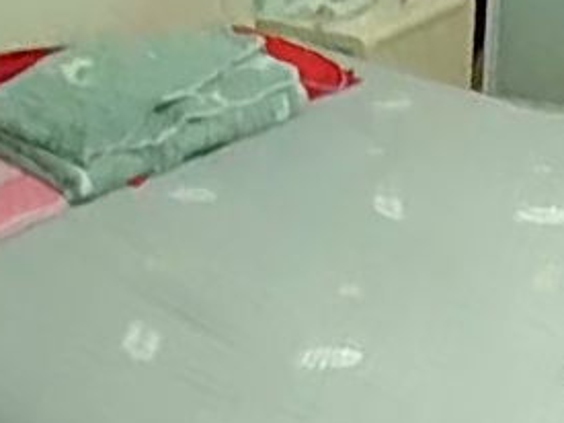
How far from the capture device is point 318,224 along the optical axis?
199.3 cm

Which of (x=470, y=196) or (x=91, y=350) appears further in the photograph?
(x=470, y=196)

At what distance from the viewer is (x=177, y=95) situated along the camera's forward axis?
2258 mm

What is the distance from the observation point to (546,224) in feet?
6.77

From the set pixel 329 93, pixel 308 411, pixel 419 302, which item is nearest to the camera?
pixel 308 411

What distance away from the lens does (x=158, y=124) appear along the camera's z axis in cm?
221.2

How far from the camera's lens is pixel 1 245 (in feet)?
6.37

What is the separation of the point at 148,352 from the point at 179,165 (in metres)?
0.53

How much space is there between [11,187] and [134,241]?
0.23 m

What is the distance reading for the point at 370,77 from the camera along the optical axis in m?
2.77

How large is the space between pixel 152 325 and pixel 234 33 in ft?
2.52

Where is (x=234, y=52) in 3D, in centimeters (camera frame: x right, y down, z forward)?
(-8.6, -29.2, 235.9)

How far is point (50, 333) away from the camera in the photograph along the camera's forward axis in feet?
5.89

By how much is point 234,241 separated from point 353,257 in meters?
0.18

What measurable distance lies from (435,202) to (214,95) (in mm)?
462

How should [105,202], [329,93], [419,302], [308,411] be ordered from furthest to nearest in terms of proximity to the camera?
[329,93]
[105,202]
[419,302]
[308,411]

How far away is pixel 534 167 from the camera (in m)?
2.32

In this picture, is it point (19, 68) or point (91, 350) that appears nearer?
point (91, 350)

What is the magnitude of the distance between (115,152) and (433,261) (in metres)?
0.57

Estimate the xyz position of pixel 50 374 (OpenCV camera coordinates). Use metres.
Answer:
(-0.317, 0.223, 1.770)

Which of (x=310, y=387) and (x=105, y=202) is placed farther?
(x=105, y=202)

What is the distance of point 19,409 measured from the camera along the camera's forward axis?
1765 millimetres

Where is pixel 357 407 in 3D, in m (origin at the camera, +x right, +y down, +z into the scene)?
(0.095, 0.244, 1.599)
